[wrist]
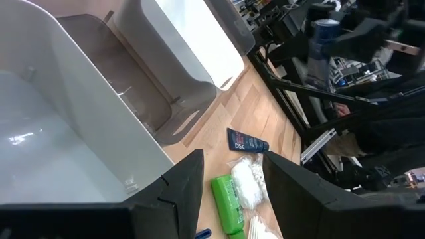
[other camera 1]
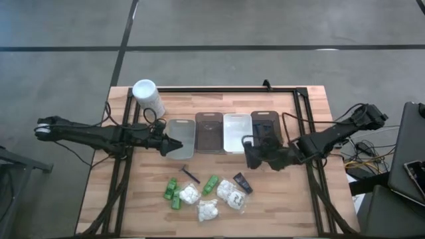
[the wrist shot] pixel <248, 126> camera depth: 0.490 metres.
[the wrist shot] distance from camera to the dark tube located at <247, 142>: 0.435 metres.
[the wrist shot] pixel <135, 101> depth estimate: 0.287 metres.
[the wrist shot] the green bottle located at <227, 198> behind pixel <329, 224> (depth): 0.255 metres.
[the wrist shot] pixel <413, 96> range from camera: 0.532 metres.
